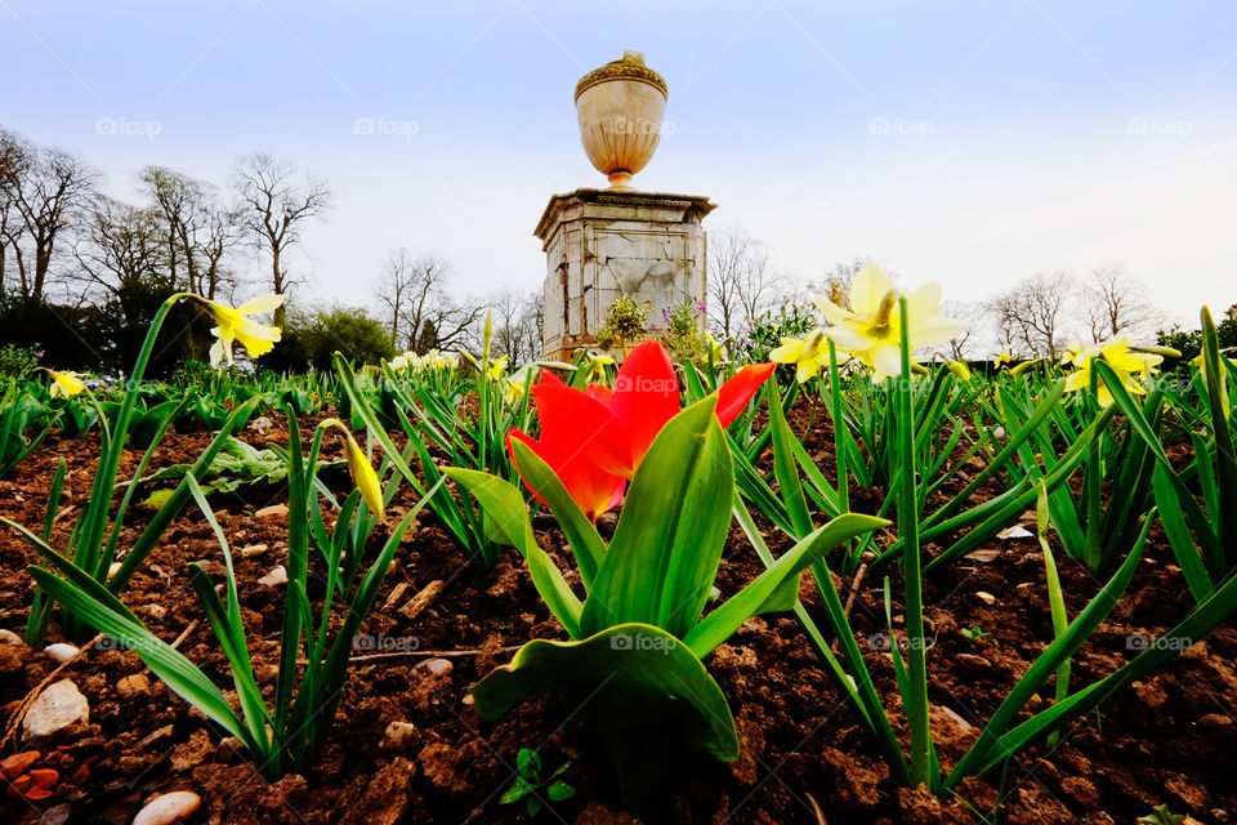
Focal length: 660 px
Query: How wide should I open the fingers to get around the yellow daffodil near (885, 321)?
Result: Around 0.3 feet
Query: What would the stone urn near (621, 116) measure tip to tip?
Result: Around 3.1 feet
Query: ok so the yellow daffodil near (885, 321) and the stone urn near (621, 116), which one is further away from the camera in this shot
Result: The stone urn
